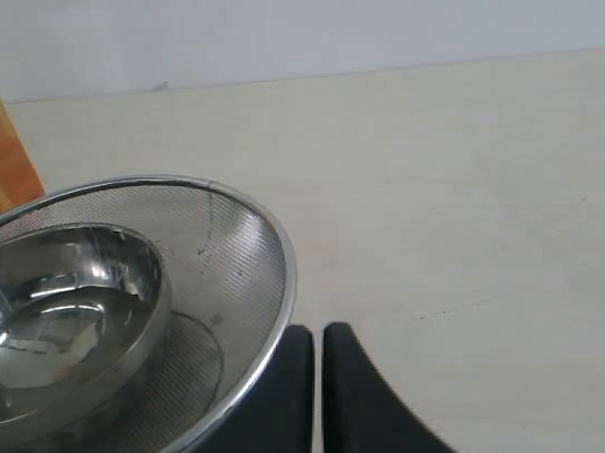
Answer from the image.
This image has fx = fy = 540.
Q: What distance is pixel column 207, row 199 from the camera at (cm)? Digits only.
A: 38.9
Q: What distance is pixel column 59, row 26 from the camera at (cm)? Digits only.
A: 68.6
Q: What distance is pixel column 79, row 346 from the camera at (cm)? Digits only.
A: 36.3
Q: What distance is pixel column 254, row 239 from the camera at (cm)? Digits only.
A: 36.5
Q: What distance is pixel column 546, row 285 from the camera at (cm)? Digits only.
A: 37.8
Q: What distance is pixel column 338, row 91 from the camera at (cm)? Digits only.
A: 67.7
